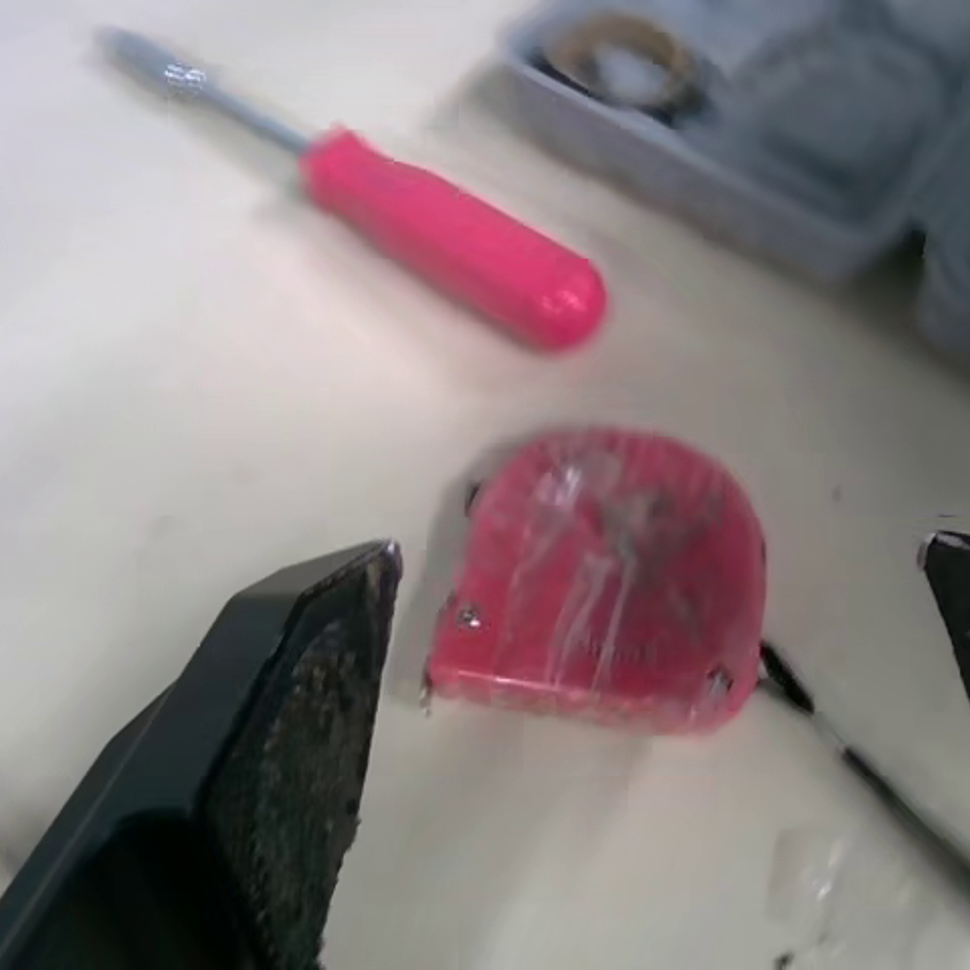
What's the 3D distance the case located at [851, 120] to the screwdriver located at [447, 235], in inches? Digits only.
4.4
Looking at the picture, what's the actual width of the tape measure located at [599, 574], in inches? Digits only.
2.1
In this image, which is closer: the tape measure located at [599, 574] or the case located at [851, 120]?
tape measure
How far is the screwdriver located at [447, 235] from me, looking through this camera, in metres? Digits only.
0.180
